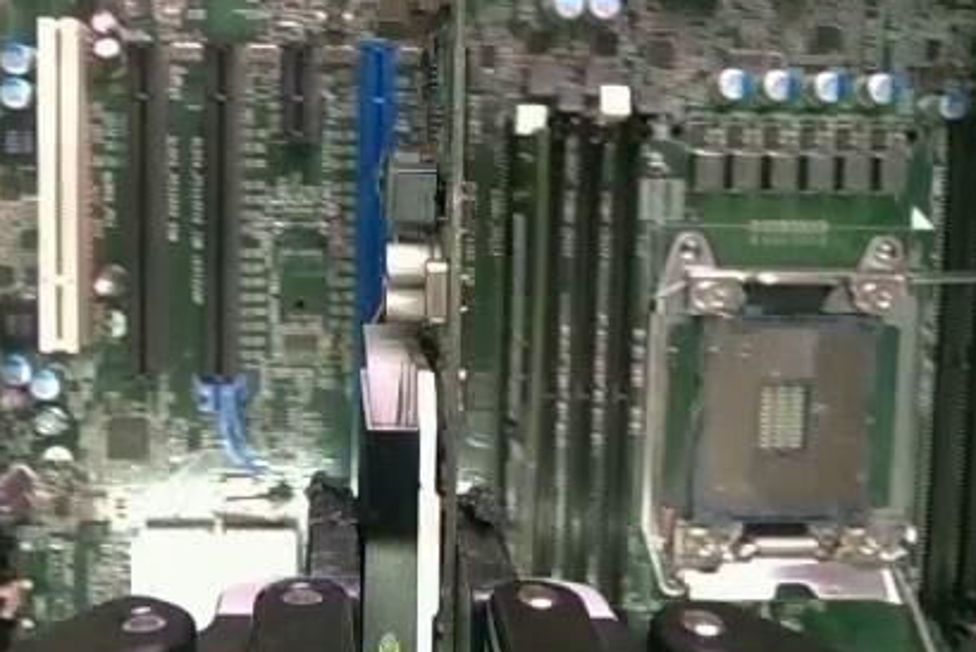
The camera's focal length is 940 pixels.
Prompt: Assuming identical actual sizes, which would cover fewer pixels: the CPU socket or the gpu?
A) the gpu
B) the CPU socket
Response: B) the CPU socket

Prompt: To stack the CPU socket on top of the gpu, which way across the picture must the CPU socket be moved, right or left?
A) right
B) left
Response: B) left

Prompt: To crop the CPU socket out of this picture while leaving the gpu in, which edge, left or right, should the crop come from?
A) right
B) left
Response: A) right

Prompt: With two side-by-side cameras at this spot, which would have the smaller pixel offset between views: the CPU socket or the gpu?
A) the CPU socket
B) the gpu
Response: A) the CPU socket

